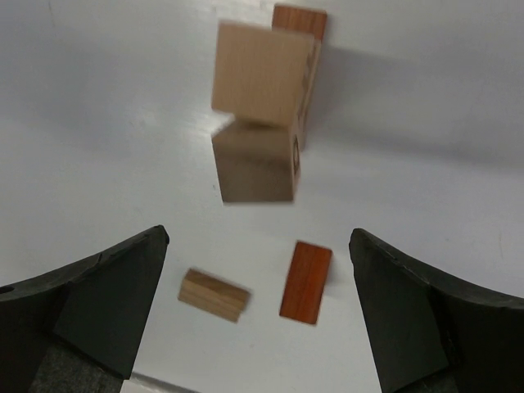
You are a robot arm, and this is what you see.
- Assuming identical actual sizes, which would cover fewer pixels: the reddish-brown block at (309, 264) or the tan wooden block at (263, 65)?
- The reddish-brown block.
- If this photo were converted to a disparity image with closer points shown lighter, which would be lighter, the reddish-brown block at (309, 264) or the tan wooden block at (263, 65)?
- The tan wooden block.
